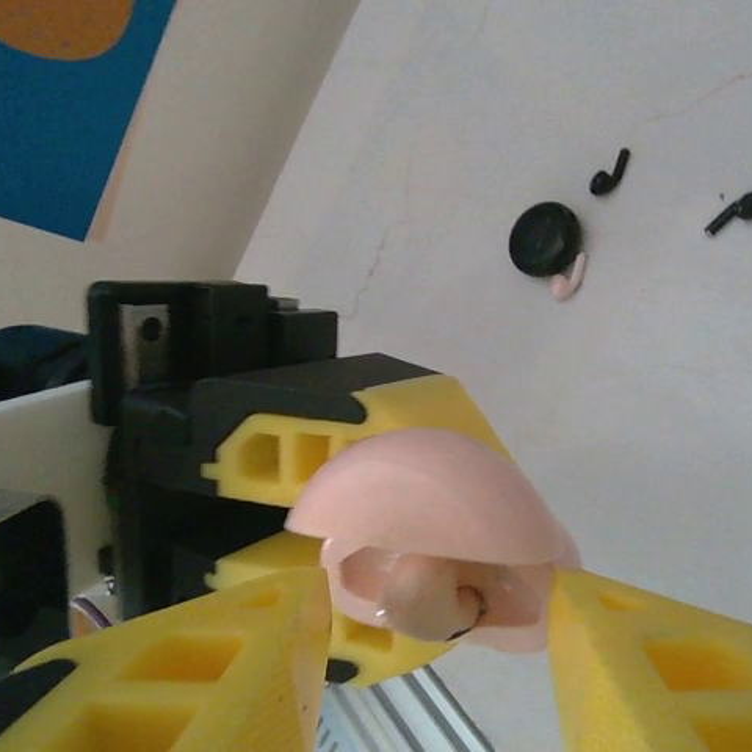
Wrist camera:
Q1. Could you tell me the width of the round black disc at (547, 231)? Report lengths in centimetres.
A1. 4.6 centimetres.

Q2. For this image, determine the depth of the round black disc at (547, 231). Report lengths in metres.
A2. 0.387 metres.

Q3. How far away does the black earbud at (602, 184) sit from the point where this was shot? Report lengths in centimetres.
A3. 37.8 centimetres.

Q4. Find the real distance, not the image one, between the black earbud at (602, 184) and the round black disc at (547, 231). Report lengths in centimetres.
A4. 4.3 centimetres.

